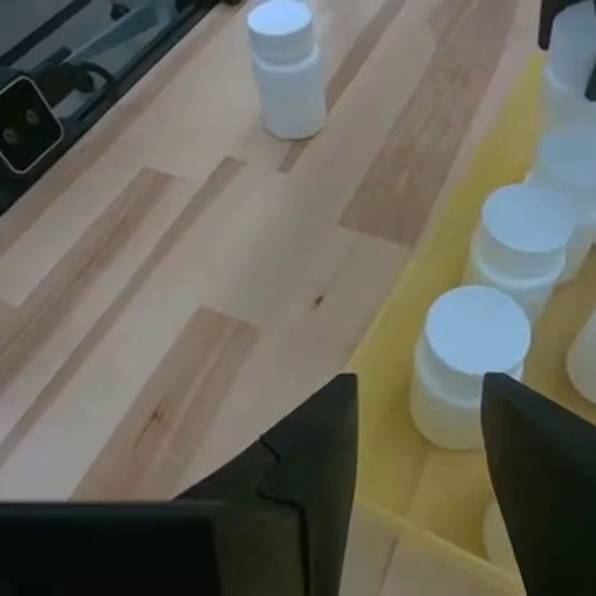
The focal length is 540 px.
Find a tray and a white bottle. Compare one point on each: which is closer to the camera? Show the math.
Tray: at (424, 489), depth ≈ 22.2 cm
White bottle: at (288, 68), depth ≈ 30.0 cm
Comparison: 22.2 < 30.0
Answer: tray
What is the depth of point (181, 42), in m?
0.401
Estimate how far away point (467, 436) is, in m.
0.216
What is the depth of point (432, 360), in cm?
18.1
